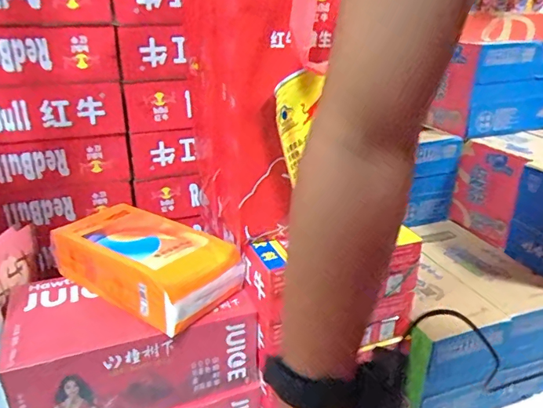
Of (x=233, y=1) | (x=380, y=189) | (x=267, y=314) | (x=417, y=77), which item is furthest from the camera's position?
(x=267, y=314)

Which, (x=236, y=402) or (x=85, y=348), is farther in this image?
(x=236, y=402)

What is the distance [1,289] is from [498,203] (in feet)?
3.32

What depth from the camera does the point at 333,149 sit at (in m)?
0.29

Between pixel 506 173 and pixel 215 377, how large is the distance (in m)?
0.75

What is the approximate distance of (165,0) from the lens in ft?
2.78

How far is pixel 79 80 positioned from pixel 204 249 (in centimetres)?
39.7

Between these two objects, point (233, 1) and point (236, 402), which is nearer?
point (233, 1)

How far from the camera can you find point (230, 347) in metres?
0.74

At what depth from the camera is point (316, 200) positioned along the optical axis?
303mm

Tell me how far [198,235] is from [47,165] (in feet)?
1.18

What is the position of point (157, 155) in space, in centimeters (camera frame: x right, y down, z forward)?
(-23.7, -10.0, 97.2)

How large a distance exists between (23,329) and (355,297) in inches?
22.26

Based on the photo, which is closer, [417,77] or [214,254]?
[417,77]

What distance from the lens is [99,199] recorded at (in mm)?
953

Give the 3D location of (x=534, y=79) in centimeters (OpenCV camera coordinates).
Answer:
(64.0, -30.2, 113.8)

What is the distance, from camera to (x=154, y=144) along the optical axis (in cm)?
95.7

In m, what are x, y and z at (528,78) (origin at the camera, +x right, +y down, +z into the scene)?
(0.619, -0.302, 1.128)

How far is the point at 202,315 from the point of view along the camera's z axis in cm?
70.8

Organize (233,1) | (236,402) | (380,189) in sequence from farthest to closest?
(236,402) > (233,1) > (380,189)

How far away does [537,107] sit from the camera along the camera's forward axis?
1.17 meters

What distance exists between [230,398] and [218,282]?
207 mm

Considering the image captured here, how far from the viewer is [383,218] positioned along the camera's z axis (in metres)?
0.32
